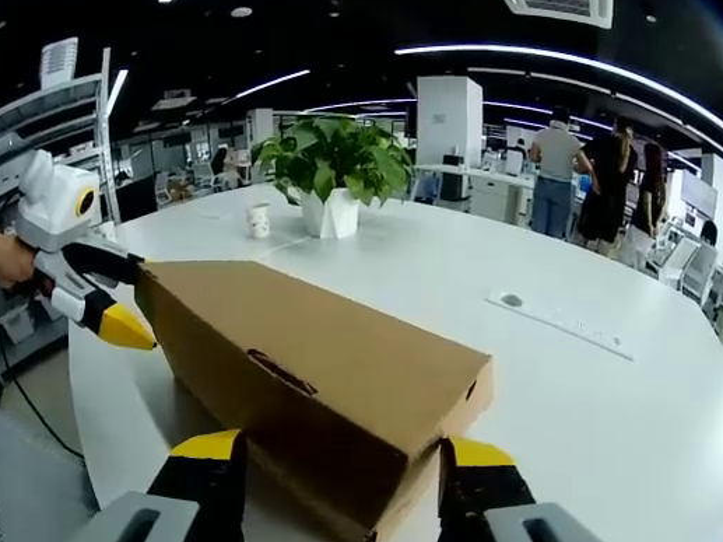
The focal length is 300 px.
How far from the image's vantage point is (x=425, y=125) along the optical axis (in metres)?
5.042

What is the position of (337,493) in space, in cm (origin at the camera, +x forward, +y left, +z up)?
(8.1, 0.7, -7.6)

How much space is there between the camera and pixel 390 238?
73.3 centimetres

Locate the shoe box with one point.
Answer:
[304,373]

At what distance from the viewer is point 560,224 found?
88.79 inches

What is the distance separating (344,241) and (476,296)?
352 millimetres

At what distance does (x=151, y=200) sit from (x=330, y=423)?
2.829m

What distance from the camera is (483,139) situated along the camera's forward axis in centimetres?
519.7

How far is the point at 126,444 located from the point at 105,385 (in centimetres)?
11.4

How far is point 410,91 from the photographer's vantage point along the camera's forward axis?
522.8 cm

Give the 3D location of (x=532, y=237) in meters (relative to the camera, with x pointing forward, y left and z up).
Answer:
(0.837, -0.550, 0.119)

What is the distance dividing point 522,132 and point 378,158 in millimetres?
6675

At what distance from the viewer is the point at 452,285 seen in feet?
1.672

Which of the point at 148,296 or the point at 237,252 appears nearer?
the point at 148,296

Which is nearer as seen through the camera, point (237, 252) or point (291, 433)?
point (291, 433)

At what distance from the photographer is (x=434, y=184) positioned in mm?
4254

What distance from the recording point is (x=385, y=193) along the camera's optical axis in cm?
70.7

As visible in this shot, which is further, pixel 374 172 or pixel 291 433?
pixel 374 172
